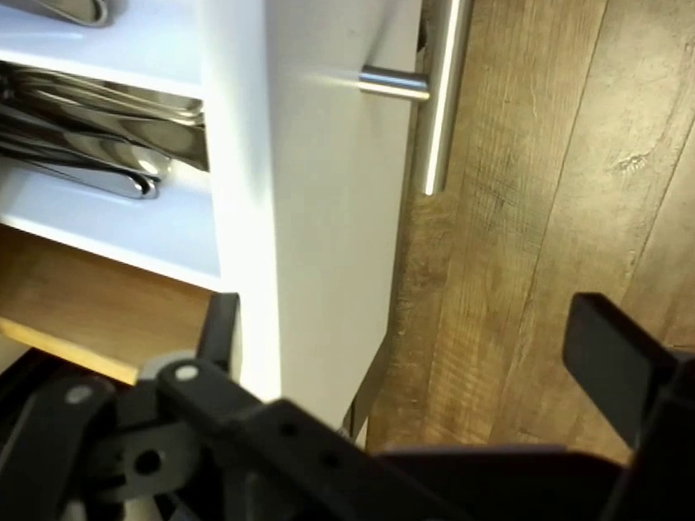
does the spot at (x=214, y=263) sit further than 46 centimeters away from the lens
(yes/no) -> No
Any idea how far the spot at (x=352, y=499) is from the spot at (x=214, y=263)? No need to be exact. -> 22 centimeters
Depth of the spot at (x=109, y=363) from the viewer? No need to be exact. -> 29 centimeters
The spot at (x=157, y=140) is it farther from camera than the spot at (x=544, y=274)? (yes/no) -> No
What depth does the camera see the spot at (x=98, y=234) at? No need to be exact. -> 30 centimeters
